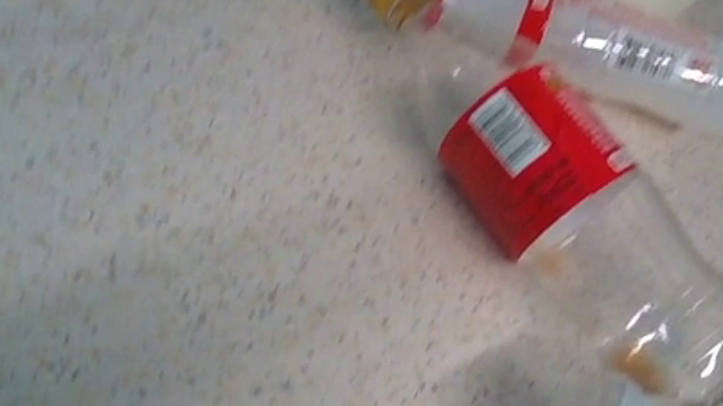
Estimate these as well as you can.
Would tapping the red label at (529,151) from the right move it closer to the middle of the image? -> yes
From the camera's view, the space between the white-labelled bottle at (689,76) and the red label at (529,151) lies on which side of the white-labelled bottle at (689,76), right or left? -> left
Rejecting the object shown lower in the frame, which of the white-labelled bottle at (689,76) or the red label at (529,151) would be chosen? -> the white-labelled bottle
